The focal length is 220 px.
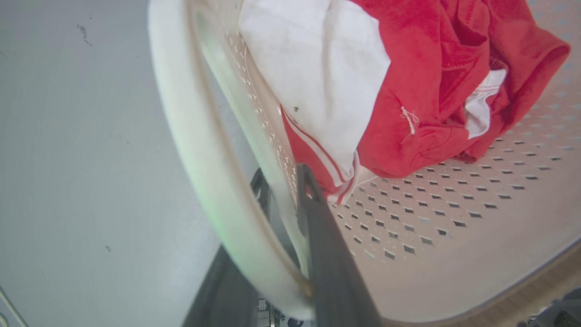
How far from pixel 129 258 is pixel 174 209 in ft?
0.461

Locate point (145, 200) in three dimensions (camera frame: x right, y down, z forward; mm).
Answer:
(-281, 83, 425)

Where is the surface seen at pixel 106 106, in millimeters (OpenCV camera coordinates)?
(-338, -96, 398)

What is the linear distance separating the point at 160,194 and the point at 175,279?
0.186m

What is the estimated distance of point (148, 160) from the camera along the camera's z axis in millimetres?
414

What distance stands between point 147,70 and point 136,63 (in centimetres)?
2.1

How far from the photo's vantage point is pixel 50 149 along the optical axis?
1.290 feet

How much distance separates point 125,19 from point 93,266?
48.1 cm

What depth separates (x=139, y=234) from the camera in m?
0.433

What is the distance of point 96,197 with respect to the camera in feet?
1.361

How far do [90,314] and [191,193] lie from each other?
1.124 ft

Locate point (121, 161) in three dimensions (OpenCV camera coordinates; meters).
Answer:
(-0.316, 0.007, 0.409)

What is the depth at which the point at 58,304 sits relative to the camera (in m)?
0.422

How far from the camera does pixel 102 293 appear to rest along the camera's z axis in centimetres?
43.6

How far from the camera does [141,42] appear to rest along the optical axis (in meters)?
0.391

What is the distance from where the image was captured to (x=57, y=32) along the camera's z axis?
0.365 m

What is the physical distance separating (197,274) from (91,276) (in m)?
0.211

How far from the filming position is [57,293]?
419 millimetres
